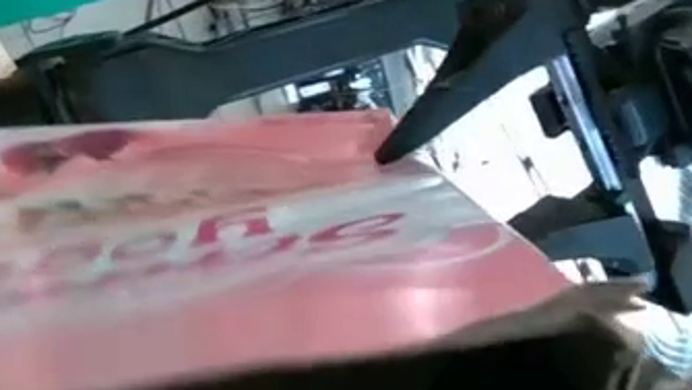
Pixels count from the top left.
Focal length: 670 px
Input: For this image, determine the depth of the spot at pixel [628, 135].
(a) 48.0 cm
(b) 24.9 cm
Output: (b)
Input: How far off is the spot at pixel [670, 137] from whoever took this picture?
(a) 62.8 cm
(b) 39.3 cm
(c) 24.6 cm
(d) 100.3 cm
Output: (c)
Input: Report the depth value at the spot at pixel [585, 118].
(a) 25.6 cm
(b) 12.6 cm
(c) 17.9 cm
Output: (a)
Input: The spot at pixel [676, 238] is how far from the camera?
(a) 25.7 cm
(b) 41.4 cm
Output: (a)
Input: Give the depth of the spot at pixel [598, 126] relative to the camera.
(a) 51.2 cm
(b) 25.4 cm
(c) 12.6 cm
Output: (b)
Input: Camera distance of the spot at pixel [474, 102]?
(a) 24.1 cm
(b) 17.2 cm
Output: (a)
